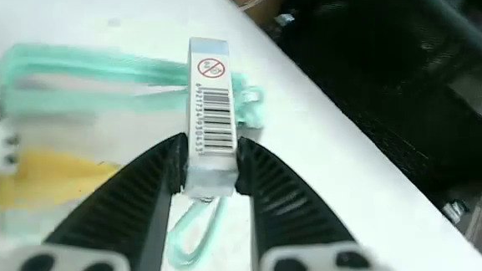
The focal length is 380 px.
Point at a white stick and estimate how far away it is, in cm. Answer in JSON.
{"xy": [212, 106], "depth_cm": 14.9}
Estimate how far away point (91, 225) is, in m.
0.089
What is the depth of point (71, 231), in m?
0.086
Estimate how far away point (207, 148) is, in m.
0.134
